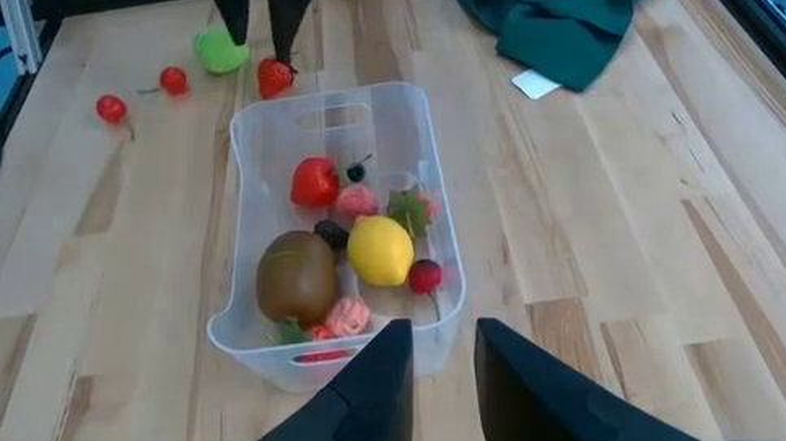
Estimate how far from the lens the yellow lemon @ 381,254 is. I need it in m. Its depth is about 0.341 metres.
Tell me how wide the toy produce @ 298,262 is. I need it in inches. Around 2.0 inches across.
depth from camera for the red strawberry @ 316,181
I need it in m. Somewhere near 0.404 metres.
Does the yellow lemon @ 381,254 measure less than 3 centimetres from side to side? No
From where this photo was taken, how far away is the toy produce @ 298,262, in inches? It's roughly 13.0 inches from the lens.
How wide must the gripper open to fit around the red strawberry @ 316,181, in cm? Looks like 3.5 centimetres.
